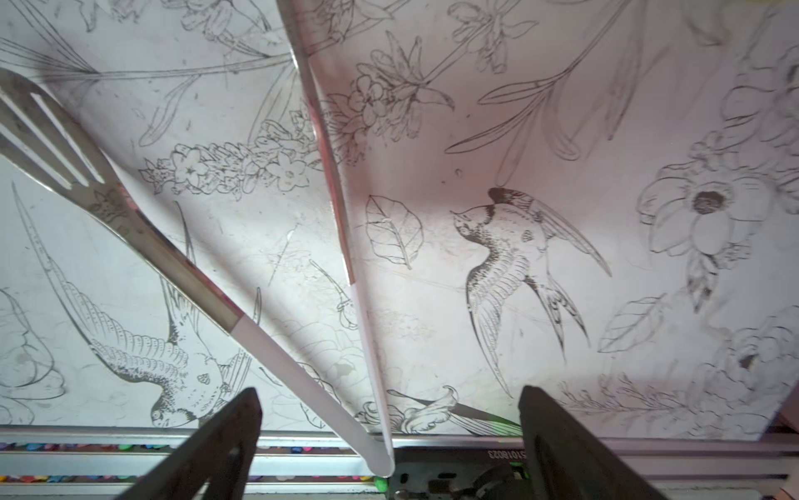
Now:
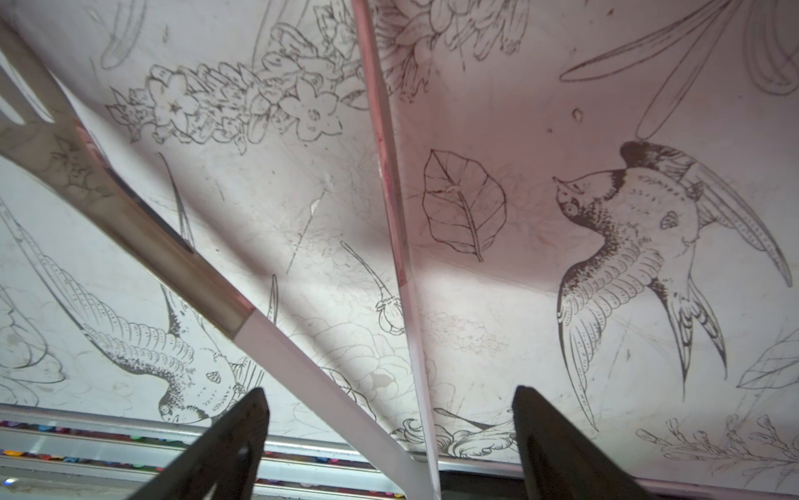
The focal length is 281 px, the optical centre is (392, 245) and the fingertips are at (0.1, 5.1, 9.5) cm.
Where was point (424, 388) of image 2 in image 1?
[376, 372]
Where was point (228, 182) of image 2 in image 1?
[226, 220]
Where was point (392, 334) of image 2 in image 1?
[350, 329]
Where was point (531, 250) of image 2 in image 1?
[442, 259]
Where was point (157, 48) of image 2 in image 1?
[181, 133]
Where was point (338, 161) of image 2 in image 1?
[307, 204]
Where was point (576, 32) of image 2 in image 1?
[450, 126]
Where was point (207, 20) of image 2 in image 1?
[217, 117]
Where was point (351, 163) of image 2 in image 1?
[315, 205]
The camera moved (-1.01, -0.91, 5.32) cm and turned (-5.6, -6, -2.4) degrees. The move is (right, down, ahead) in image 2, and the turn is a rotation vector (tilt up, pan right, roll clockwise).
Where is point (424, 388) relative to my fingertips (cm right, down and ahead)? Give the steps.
In image 1: (376, 372)
Lens distortion: small
With the camera's turn undone = (376, 372) rotated by (5.6, 6, 2.4) degrees = (401, 340)
Disparity in y = 340 − 388 = -48 px
Pixels from centre = 340 − 245 = 95 px
Depth = (focal length × move down − pixels from centre × move ahead) / disparity = (281 × (-0.91) − 95 × 5.32) / (-48) = (-255.71 − 505.4) / (-48) = -761.11 / (-48) = 15.9 cm
Right of the camera ≈ 1.8 cm
Down from the camera ≈ 7.6 cm
Offset = (right, down, depth) − fingertips = (1.8, 7.6, 15.9) − (0.1, 5.1, 9.5) = (1.7, 2.5, 6.4) cm
Would the fingertips close on that exact spot? no
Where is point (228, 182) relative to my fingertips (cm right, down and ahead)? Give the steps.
In image 1: (226, 220)
Lens distortion: small
With the camera's turn undone = (226, 220) rotated by (5.6, 6, 2.4) degrees = (263, 188)
Disparity in x = 263 − 228 = 35 px
Pixels from centre = 263 − 392 = -129 px
Depth = (focal length × move right − pixels from centre × move ahead) / disparity = (281 × (-1.01) − (-129) × 5.32) / 35 = (-283.81 − (-686.28)) / 35 = 402.47 / 35 = 11.5 cm
Right of the camera ≈ -6.7 cm
Down from the camera ≈ -2.4 cm
Offset = (right, down, depth) − fingertips = (-6.7, -2.4, 11.5) − (0.1, 5.1, 9.5) = (-6.8, -7.5, 2.0) cm
Would the fingertips close on that exact spot? no
